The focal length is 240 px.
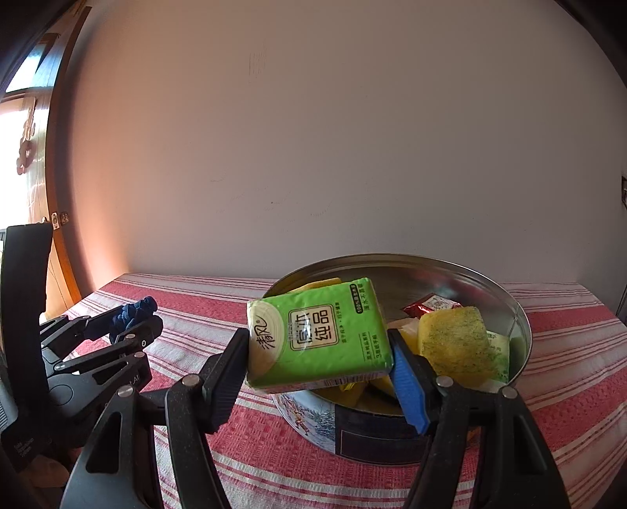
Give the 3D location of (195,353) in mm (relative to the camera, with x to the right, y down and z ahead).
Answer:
(-140, 99, 248)

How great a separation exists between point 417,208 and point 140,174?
1.910 feet

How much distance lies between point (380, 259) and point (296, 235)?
0.489 feet

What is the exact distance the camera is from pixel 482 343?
0.443 ft

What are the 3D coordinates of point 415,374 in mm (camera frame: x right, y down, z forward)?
(37, 38, 77)

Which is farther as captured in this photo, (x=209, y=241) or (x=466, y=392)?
(x=209, y=241)

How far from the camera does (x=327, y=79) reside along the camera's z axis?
0.287 meters

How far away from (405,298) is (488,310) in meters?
0.120

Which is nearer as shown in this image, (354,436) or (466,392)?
(466,392)

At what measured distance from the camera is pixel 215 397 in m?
0.068

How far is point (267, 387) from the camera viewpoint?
0.096 m

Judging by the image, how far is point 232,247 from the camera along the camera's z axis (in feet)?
1.432

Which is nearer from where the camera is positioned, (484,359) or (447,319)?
(484,359)

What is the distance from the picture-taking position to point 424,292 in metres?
0.306

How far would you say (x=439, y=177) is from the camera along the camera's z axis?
313mm

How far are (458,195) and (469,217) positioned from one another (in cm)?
4.0

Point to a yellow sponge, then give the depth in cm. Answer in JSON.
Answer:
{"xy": [455, 341], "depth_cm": 14.5}

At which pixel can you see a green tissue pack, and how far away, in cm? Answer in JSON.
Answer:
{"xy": [318, 337], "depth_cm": 10.3}

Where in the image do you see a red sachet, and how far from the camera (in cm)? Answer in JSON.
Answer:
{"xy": [429, 305], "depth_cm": 25.3}

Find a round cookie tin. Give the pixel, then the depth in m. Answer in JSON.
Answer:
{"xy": [517, 313], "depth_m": 0.165}

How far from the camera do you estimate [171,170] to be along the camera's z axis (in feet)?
1.322
